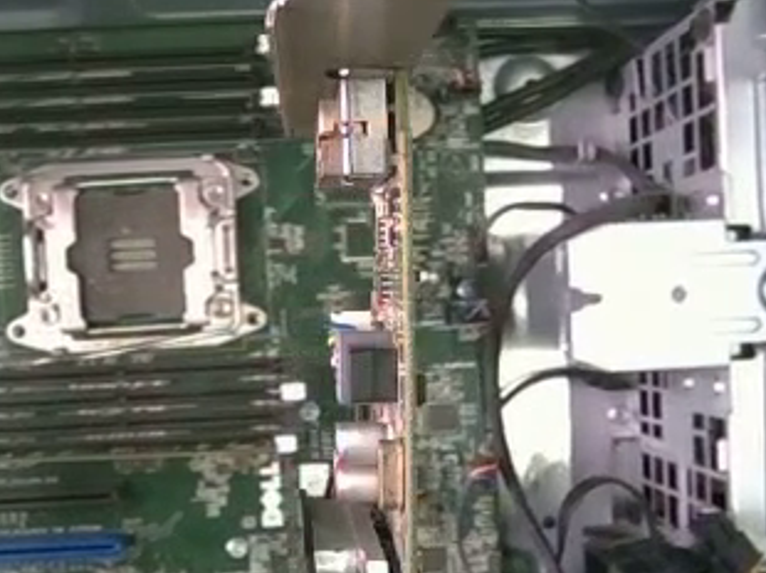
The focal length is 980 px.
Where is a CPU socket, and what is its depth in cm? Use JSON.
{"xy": [129, 240], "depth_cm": 38.9}
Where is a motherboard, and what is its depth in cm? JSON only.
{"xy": [48, 327], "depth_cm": 38.9}
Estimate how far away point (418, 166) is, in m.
0.395
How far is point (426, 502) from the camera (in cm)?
39.9
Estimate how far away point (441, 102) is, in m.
0.393
